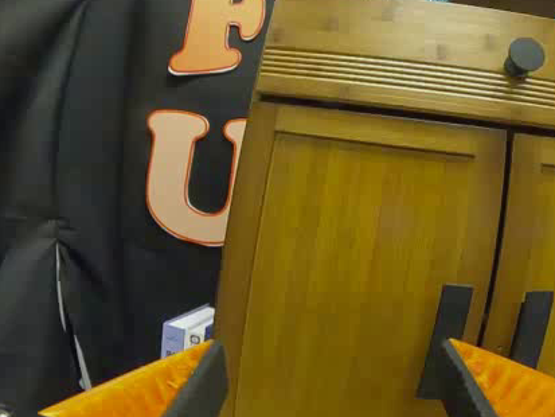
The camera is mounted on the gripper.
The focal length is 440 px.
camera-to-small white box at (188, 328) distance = 607 millimetres
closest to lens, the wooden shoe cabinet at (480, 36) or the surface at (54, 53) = the wooden shoe cabinet at (480, 36)
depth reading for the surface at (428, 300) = 411 millimetres
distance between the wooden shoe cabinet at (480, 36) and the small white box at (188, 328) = 582 millimetres
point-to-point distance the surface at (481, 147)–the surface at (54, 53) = 1025 millimetres
